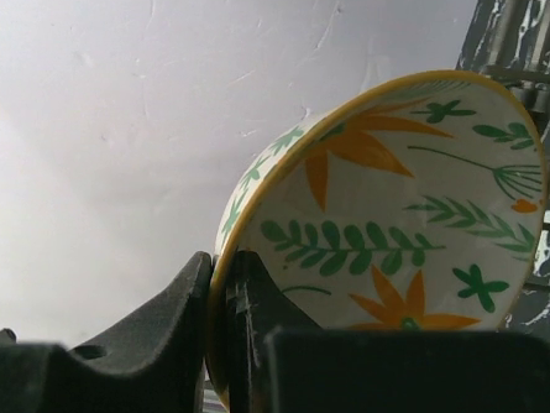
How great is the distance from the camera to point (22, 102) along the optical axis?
1.998ft

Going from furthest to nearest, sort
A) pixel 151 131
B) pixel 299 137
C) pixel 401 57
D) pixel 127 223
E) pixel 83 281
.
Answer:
pixel 83 281 > pixel 127 223 > pixel 151 131 > pixel 401 57 > pixel 299 137

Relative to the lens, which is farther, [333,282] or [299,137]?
[333,282]

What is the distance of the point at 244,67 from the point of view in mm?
559

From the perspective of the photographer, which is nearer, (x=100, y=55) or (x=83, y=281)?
(x=100, y=55)

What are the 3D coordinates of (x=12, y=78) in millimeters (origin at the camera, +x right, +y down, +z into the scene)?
(-329, -161, 589)

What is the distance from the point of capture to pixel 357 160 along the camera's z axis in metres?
0.166

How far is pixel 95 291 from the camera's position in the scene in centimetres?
82.1

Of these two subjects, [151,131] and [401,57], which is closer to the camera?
[401,57]

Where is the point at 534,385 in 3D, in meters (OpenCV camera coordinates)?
(0.017, 0.012, 0.034)

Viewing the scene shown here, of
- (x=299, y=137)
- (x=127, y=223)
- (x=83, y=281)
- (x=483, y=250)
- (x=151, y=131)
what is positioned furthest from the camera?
(x=83, y=281)

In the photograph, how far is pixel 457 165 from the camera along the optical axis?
0.554 ft

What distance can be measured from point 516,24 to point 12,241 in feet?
2.458

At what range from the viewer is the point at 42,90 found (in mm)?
597

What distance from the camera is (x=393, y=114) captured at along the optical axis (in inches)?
6.13

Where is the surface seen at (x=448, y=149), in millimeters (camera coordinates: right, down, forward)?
(58, -19, 165)

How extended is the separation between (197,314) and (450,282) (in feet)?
0.373

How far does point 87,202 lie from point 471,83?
65.0 centimetres

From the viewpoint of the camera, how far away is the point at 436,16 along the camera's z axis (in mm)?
505

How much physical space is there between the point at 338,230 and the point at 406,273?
3.3 cm

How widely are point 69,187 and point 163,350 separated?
0.680 m

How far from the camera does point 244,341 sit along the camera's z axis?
0.300 feet

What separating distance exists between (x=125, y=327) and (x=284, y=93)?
0.517 meters
